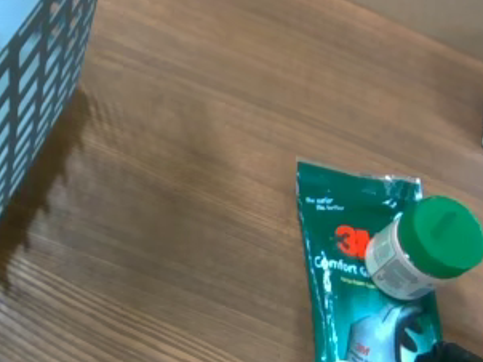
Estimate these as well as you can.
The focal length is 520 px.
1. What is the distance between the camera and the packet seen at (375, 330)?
Around 44.8 centimeters
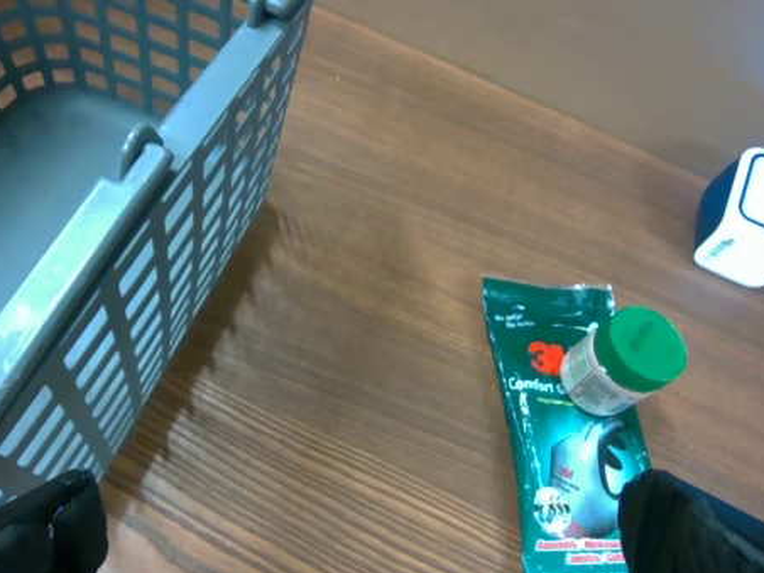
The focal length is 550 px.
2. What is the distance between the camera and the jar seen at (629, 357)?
Around 41.5 centimeters
